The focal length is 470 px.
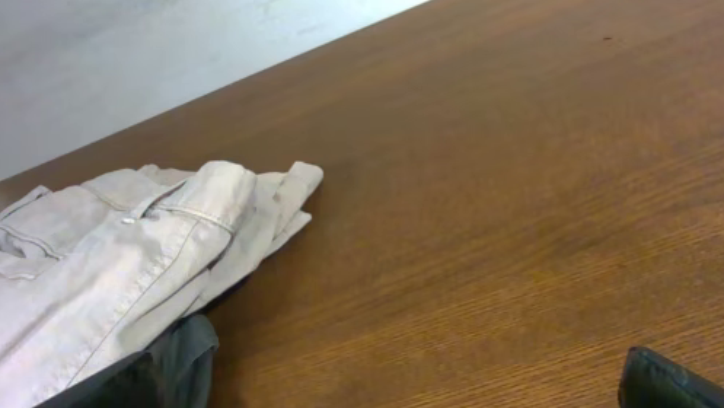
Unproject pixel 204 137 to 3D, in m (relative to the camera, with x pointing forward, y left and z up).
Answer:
(0.539, 0.173, 0.074)

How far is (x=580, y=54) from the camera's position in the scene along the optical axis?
1.263ft

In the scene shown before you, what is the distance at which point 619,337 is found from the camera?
21.8 cm

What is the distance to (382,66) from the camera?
499 millimetres

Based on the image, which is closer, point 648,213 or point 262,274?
point 648,213

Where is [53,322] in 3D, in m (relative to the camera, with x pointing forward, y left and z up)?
(0.244, 0.153, -0.059)

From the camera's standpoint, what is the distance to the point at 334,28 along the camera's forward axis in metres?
0.590

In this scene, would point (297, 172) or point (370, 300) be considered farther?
point (297, 172)

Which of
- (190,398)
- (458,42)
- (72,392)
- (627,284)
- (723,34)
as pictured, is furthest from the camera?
(458,42)

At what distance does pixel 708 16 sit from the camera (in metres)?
0.356

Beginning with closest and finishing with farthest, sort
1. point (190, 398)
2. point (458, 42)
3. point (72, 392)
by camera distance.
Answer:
point (72, 392), point (190, 398), point (458, 42)

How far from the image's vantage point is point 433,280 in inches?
11.22

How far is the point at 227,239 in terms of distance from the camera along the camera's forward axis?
0.281m

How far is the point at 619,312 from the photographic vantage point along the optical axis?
8.92 inches

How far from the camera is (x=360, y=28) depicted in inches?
23.29

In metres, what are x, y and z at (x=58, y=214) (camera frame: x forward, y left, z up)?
(0.333, 0.205, -0.007)

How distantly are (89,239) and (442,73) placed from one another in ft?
1.046

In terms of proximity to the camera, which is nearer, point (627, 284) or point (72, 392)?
point (72, 392)

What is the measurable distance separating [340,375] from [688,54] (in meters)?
0.336

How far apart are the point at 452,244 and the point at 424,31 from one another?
309 millimetres

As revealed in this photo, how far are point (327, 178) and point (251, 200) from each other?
10.8 centimetres

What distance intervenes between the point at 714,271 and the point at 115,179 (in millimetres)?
396

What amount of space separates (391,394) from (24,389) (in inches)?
6.81
